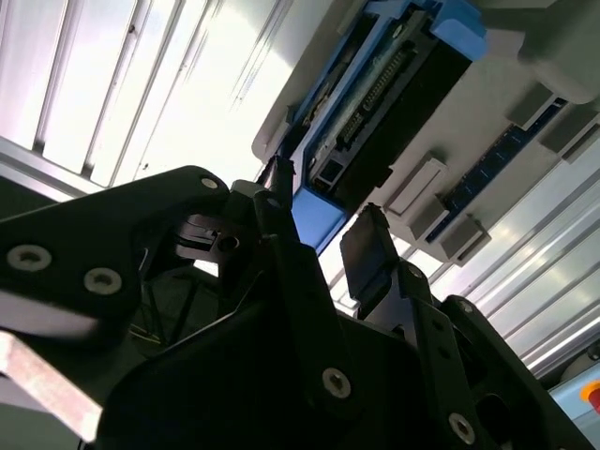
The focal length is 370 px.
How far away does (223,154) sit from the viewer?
30.0cm

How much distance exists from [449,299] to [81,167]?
0.306m

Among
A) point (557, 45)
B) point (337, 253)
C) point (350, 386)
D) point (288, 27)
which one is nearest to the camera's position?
point (350, 386)

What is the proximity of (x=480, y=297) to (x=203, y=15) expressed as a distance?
1.145ft

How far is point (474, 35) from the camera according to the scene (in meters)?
0.104

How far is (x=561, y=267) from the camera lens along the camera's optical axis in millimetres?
350

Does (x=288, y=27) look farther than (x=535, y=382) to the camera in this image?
Yes

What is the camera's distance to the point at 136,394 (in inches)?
2.21

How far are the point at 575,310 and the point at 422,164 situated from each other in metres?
0.250

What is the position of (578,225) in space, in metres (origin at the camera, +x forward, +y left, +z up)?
(0.325, -0.248, -0.002)

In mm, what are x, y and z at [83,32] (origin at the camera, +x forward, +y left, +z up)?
(256, 149, 133)

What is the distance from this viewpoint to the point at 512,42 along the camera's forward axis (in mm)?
146

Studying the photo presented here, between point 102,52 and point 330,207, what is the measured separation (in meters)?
0.227

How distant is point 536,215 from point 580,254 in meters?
0.068

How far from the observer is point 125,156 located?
30.3cm

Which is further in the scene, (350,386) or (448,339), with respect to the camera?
(448,339)

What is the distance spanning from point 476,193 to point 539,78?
0.152m

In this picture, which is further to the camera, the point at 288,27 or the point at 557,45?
the point at 288,27

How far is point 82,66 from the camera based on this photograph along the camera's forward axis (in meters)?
0.268

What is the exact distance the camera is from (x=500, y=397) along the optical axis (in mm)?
92

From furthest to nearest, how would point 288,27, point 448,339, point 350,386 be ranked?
point 288,27
point 448,339
point 350,386

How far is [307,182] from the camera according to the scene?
141 millimetres

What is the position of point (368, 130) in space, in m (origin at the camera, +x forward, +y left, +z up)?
(0.129, -0.025, 0.032)
